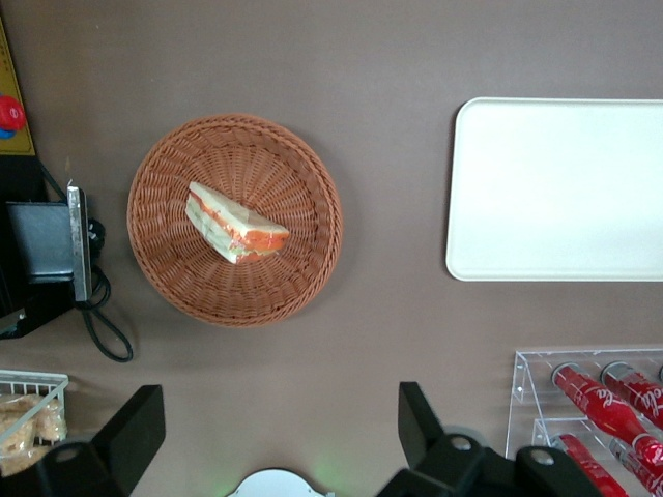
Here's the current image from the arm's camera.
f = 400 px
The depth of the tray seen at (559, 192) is 596 millimeters.
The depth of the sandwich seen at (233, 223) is 486 millimeters.
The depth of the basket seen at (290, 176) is 574 millimeters.
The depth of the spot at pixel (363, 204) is 601 millimeters.
